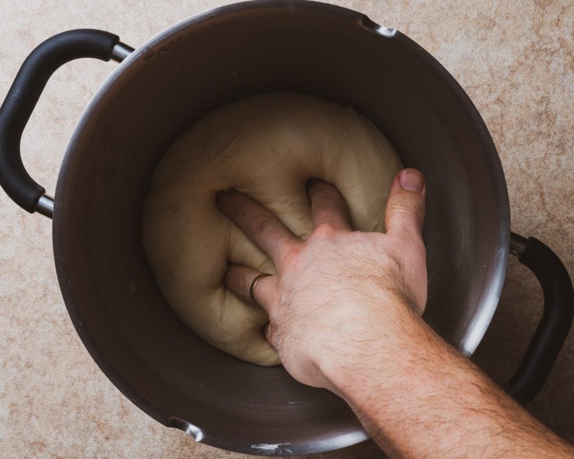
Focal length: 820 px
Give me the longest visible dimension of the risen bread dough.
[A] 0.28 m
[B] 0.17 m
[B] 0.17 m
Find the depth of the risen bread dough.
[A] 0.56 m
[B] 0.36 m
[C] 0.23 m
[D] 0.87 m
[A] 0.56 m
